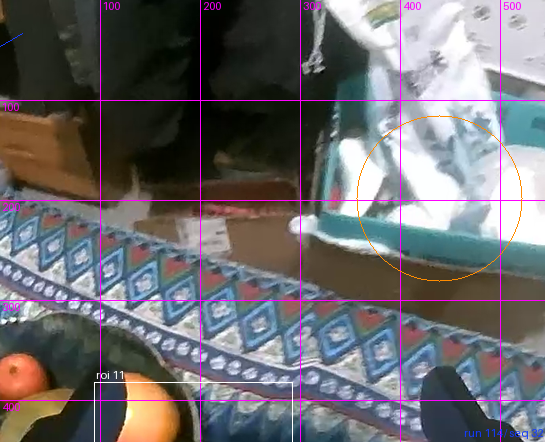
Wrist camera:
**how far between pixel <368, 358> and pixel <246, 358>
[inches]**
The distance separating pixel <368, 358> and pixel <246, 358> is roughly 4 inches.

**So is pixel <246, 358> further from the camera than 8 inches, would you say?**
Yes.

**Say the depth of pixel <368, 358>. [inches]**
The range from the camera to pixel <368, 358> is 13 inches.

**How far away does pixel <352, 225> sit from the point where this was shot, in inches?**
Looking through the camera, pixel <352, 225> is about 19 inches away.

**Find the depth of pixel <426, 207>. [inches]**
From the viewpoint of this photo, pixel <426, 207> is 21 inches away.

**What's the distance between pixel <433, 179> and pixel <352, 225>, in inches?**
A string stretched from pixel <433, 179> to pixel <352, 225> would measure 5 inches.

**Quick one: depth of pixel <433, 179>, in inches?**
Pixel <433, 179> is at a depth of 21 inches.

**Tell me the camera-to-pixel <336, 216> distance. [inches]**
The camera is separated from pixel <336, 216> by 19 inches.

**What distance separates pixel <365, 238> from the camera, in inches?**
The distance between the lens and pixel <365, 238> is 20 inches.

